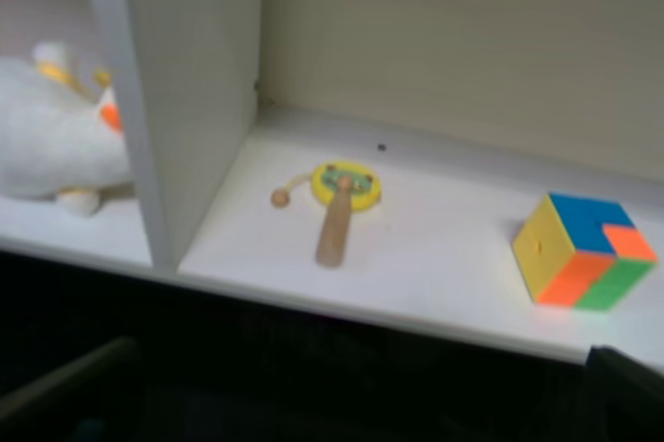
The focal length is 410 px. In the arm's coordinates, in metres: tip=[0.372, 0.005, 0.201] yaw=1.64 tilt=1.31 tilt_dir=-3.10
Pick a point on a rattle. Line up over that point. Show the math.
Rattle: at (340, 210)
Where the gripper would land: below the picture
Error right in the picture: about 0.009 m
Error up in the picture: about 0.155 m
Picture right, in the arm's axes = (cos(yaw), sin(yaw)) = (cos(1.64), sin(1.64)) = (-0.069, 0.998)
Picture up, in the arm's axes = (-sin(yaw), cos(yaw)) = (-0.998, -0.069)
Move = error right * picture right + error up * picture up = 0.009 * (-0.069, 0.998) + 0.155 * (-0.998, -0.069) = (-0.155, -0.002) m
New position = tip + move = (0.372, 0.005) + (-0.155, -0.002) = (0.217, 0.003) m
Length of the move = sqrt((-0.155)^2 + (-0.002)^2) = 0.155 m
Already lined up (within 0.02 m)? 0.155 >= 0.02, so no
